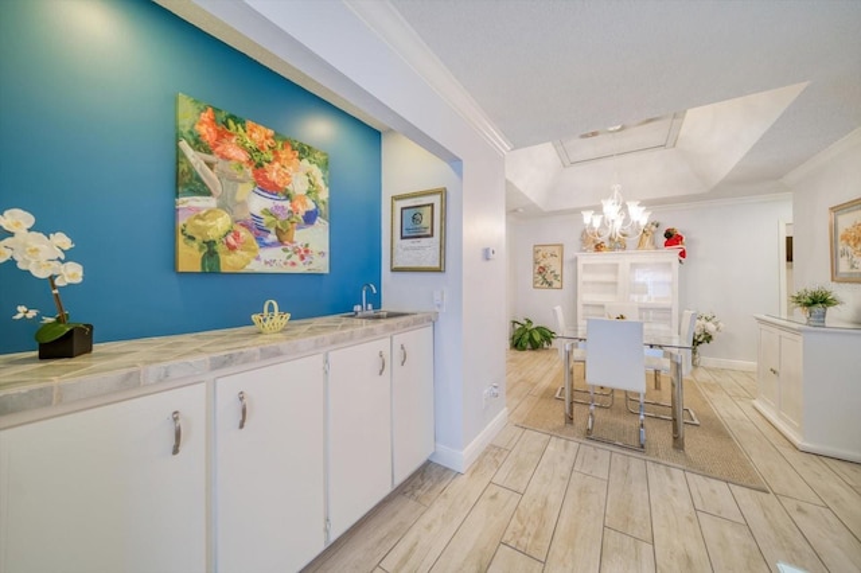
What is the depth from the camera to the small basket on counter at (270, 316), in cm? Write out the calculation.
Opposite edges: (278, 303), (254, 326)
Real span parallel to the image plane ≈ 16.1 cm
Apparent span = √((278 - 254)² + (326 - 303)²) = 33 px
Focal length ≈ 300 px
Distance from the camera = focal length × real span / apparent span = 300 × 16.1 / 33 = 146.4 cm
